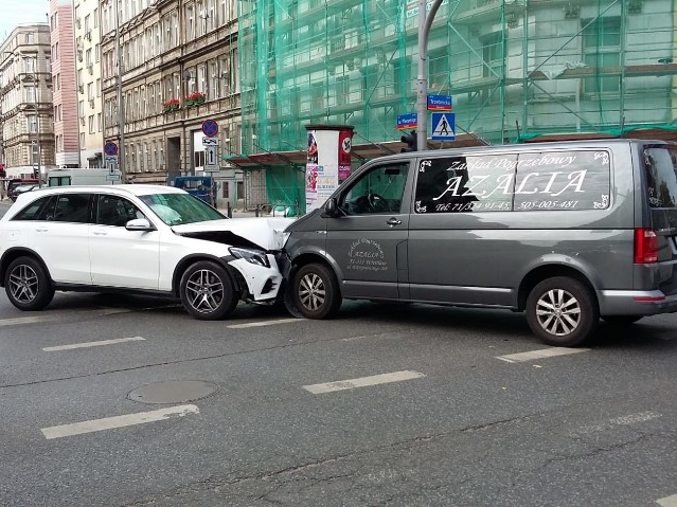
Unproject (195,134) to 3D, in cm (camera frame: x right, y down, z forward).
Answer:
(-825, -684, 4530)

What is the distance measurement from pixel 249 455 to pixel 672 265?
4.75 metres

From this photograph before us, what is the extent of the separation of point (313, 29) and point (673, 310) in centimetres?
2586

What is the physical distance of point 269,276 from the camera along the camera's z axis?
9.65m

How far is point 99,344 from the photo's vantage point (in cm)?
834

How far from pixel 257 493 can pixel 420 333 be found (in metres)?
4.70

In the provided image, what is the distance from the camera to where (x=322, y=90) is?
30.2m

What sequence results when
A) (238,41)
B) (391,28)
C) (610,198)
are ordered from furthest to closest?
1. (238,41)
2. (391,28)
3. (610,198)

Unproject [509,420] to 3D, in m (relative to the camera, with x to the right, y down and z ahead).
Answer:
(1.17, 1.15, 5.37)

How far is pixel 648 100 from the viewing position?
70.4 feet

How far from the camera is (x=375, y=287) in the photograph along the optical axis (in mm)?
9037

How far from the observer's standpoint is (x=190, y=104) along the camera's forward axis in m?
47.0

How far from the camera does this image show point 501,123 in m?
22.4

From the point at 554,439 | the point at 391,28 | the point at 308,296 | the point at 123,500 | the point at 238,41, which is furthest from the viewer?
the point at 238,41

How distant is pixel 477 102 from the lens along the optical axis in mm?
23506

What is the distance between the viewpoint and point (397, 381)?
6.50 metres

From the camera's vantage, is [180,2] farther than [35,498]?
Yes

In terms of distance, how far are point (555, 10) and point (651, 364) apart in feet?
56.4

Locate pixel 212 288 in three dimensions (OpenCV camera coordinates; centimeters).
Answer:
(-155, 43, 965)

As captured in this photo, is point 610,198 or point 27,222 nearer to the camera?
point 610,198

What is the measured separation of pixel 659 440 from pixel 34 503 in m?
3.70

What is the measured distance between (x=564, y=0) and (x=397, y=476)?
793 inches

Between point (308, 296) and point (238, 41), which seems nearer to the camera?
point (308, 296)
